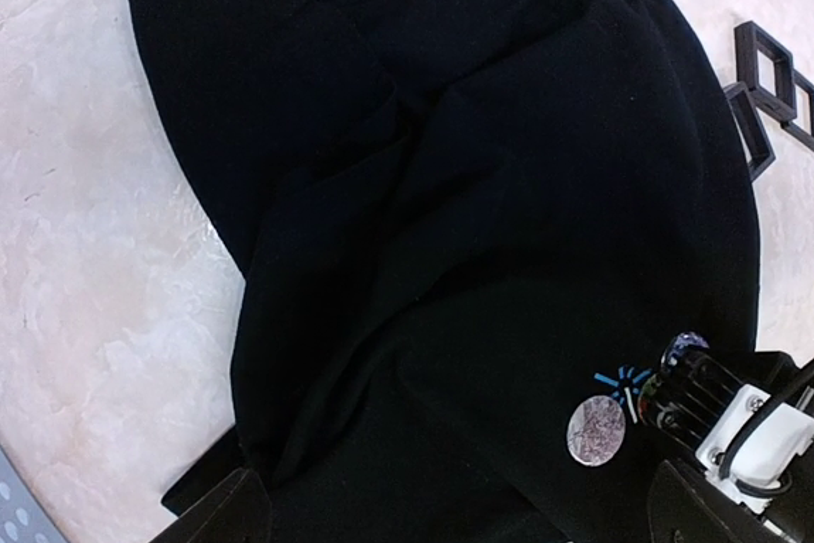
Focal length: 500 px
Query: Compute the distance along the gripper's forward axis from the finger tips to the black garment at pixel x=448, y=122.
Result: 17.8 cm
Query: Given the gripper's current pointing direction, how far ahead of the fingertips is the black square frame box at pixel x=753, y=41?
Result: 32.0 cm
Query: What horizontal-and-vertical displacement aligns the gripper with the black garment?
Result: left: 0.1 cm and up: 3.9 cm
